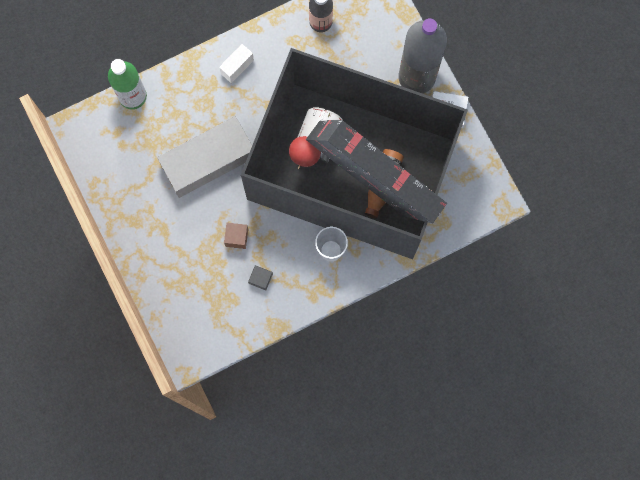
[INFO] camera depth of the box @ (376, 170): 7.7 ft
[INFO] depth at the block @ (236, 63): 8.7 ft
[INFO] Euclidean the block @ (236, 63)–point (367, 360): 3.9 ft
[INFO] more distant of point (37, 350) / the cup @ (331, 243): Point (37, 350)
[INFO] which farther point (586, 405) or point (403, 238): Point (586, 405)
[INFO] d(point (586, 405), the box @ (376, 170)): 4.8 ft
